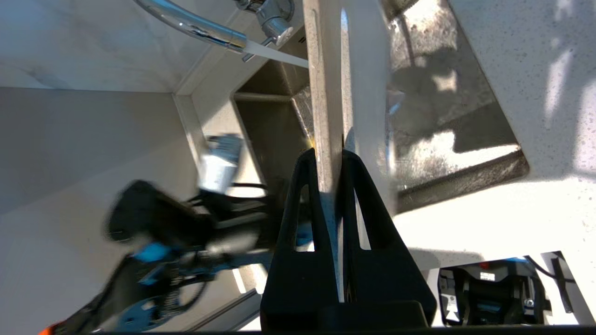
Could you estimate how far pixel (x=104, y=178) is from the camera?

72.4 cm.

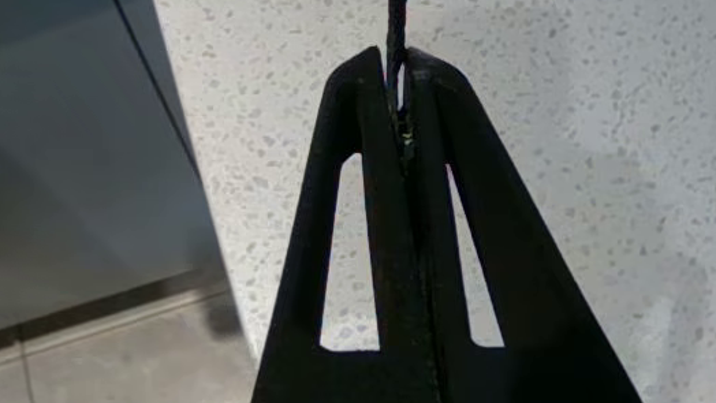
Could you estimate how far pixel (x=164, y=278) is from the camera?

111.9 cm.

